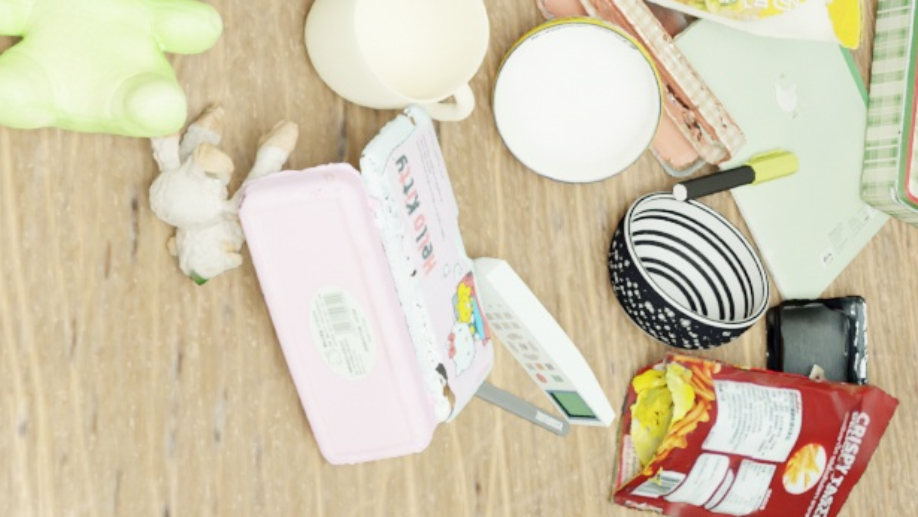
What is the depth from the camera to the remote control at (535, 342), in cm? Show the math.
Edge pixels: (472, 262), (607, 426)
Actual size across the view ≈ 14.5 cm
Apparent size = √((607 − 472)² + (426 − 262)²) = 212 px
Focal length ≈ 1370 px
Distance from the camera = focal length × actual size ÷ apparent size = 1370 × 14.5 ÷ 212 = 93.7 cm
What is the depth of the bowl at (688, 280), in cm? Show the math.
Edge pixels: (608, 272), (766, 272)
Actual size across the view ≈ 11.4 cm
Apparent size = 766 − 608 = 158 px
Distance from the camera = focal length × actual size ÷ apparent size = 1370 × 11.4 ÷ 158 = 98.8 cm
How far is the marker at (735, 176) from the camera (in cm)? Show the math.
Edge pixels: (671, 195), (797, 158)
Actual size across the view ≈ 9.9 cm
Apparent size = √((797 − 671)² + (195 − 158)²) = 131 px
Distance from the camera = focal length × actual size ÷ apparent size = 1370 × 9.9 ÷ 131 = 103.5 cm
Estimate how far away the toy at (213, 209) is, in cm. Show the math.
Edge pixels: (209, 107), (209, 280)
Actual size across the view ≈ 10.4 cm
Apparent size = 280 − 107 = 173 px
Distance from the camera = focal length × actual size ÷ apparent size = 1370 × 10.4 ÷ 173 = 82.4 cm
